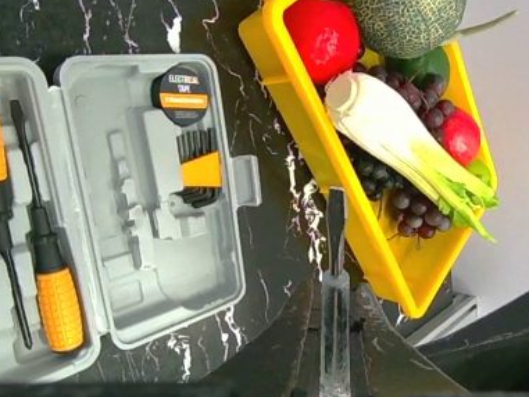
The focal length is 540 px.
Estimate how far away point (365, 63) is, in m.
0.580
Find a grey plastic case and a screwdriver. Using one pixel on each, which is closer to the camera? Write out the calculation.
Grey plastic case: at (154, 261), depth ≈ 41.0 cm
Screwdriver: at (56, 292), depth ≈ 34.1 cm
Compare the depths: 34.1 < 41.0
Closer to the camera: screwdriver
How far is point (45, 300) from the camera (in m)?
0.339
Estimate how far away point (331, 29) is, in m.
0.443
